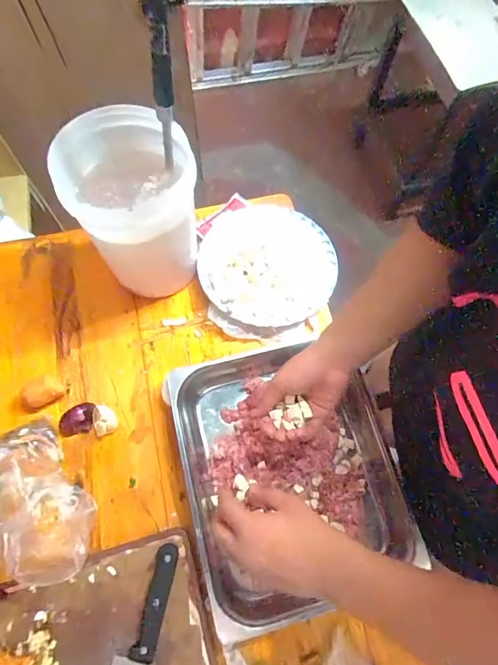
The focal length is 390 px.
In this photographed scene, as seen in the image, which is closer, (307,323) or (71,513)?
(71,513)

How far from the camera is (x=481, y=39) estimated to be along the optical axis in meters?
1.284

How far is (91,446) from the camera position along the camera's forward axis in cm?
54.2

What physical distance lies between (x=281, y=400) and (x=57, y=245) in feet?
1.538

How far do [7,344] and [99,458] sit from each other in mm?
245

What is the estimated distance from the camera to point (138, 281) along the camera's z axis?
62.2 centimetres

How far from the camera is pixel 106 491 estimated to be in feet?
1.722

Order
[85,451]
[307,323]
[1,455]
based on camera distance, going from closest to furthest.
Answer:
1. [1,455]
2. [85,451]
3. [307,323]

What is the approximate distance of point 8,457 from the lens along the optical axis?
487 millimetres

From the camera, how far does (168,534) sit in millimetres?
492

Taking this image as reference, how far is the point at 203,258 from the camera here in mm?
622

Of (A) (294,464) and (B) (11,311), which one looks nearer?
(A) (294,464)

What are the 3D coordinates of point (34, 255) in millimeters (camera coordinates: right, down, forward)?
(-356, -127, 653)

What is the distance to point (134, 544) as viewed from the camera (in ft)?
1.605

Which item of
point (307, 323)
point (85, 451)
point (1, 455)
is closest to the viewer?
point (1, 455)

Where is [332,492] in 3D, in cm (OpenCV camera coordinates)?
(10.8, 20.7, 50.3)

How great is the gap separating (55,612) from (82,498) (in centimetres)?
12.3

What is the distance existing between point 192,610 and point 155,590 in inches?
1.99

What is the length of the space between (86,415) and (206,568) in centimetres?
25.1

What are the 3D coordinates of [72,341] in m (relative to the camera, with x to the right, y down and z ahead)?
(-0.273, 0.013, 0.611)

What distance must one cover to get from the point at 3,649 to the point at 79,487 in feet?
0.579

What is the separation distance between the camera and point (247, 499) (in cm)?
49.5
